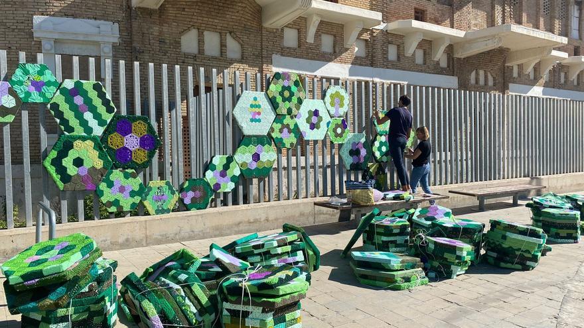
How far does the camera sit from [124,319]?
4109 mm

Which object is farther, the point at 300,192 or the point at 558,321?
the point at 300,192

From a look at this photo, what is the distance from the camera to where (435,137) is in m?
10.6

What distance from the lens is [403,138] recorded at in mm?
9062

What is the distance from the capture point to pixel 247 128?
775cm

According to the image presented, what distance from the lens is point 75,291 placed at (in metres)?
3.44

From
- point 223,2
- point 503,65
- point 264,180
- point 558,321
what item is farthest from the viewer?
point 503,65

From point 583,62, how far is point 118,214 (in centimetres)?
2985

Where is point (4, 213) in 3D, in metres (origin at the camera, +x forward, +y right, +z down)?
(7.52, -4.78, 0.83)

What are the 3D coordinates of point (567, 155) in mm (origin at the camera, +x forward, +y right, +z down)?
(13992, 8535, -268)

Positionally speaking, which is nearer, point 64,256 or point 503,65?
point 64,256

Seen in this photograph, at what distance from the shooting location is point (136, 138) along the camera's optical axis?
6730 mm

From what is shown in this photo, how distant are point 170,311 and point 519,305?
340cm

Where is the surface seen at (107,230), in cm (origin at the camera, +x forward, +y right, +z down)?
(644, -263, 96)

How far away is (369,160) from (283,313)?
6326 mm

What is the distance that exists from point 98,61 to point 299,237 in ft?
34.5

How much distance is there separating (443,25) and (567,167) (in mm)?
9751

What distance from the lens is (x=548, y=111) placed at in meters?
13.3

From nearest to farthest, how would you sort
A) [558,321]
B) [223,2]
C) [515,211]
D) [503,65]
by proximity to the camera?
[558,321] → [515,211] → [223,2] → [503,65]

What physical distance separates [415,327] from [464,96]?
8519 mm

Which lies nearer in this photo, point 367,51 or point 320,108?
point 320,108

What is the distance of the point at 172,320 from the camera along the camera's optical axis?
11.9 feet

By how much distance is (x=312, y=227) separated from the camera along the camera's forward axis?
8328 millimetres
